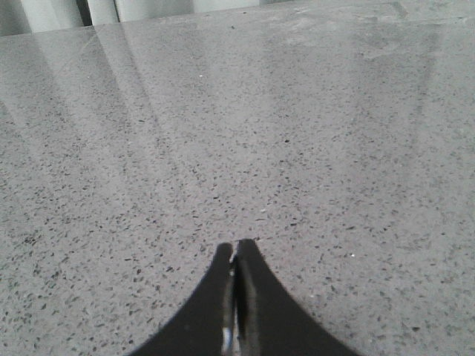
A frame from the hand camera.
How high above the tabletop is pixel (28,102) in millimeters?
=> 0 mm
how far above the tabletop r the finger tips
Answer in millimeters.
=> 44 mm
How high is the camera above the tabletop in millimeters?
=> 138 mm
